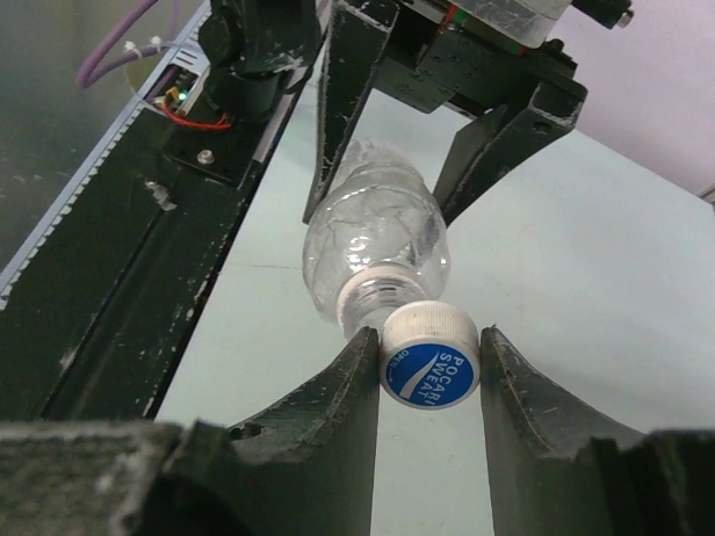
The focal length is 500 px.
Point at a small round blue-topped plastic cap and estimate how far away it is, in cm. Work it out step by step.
Position in the image: (430, 342)
Edge pixels: (430, 301), (430, 408)
Size in pixels = 408 - 301 = 107 px
Physical size ≈ 3.1 cm
Depth = focal length × physical size / size in pixels = 500 × 3.1 / 107 = 14.5 cm
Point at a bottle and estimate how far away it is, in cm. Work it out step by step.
Position in the image: (375, 252)
Edge pixels: (313, 300), (448, 260)
Size in pixels = √((448 - 313)² + (300 - 260)²) = 141 px
Physical size ≈ 5.4 cm
Depth = focal length × physical size / size in pixels = 500 × 5.4 / 141 = 19.1 cm
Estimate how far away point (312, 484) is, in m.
0.069
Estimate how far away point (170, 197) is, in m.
0.440
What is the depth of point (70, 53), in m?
0.458
